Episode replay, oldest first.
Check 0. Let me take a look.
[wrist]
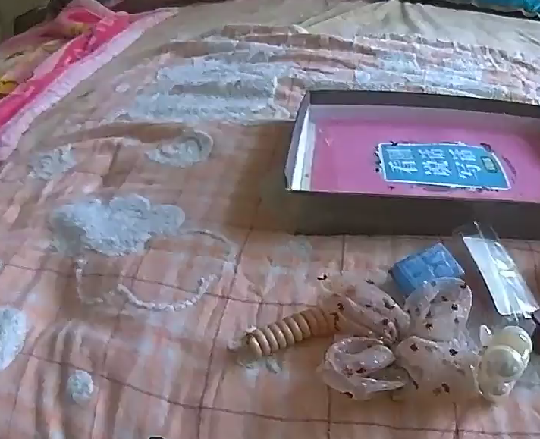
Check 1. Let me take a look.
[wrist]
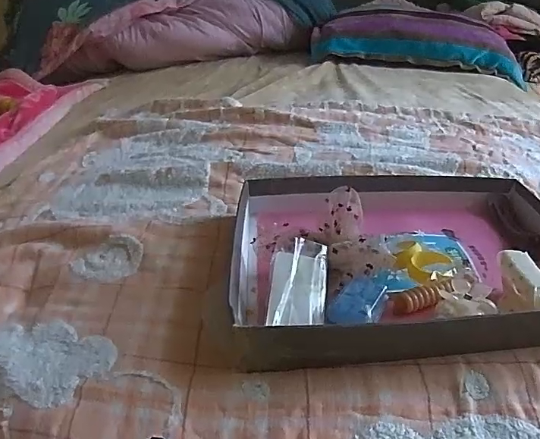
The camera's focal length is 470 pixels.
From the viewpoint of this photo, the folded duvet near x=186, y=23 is 128.8 cm away.
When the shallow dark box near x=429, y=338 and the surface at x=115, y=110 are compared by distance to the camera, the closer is the shallow dark box near x=429, y=338.
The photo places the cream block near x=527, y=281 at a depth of 30.3 cm.
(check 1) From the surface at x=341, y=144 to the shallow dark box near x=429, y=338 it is 41.9 cm.
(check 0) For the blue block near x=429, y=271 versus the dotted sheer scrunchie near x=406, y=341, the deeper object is the blue block.
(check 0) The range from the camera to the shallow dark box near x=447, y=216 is 33.7 cm.
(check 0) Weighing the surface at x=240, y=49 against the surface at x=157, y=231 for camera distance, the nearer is the surface at x=157, y=231.
